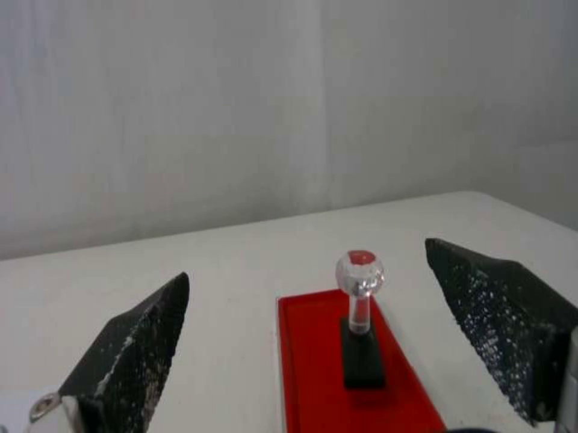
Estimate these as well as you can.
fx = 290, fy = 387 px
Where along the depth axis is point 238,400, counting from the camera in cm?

20.6 centimeters

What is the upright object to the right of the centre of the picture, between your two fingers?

It looks like a hand stamp with a rounded, shiny handle and a black base.

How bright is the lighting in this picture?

The lighting is rather dim, leaving the wall and table looking greyish.

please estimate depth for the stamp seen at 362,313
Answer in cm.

21.7 centimeters

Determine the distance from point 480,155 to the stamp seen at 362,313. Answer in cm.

44.7 centimeters

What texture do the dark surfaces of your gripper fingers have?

A rough, speckled texture

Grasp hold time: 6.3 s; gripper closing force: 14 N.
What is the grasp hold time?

The grasp hold time is 6.3 s.

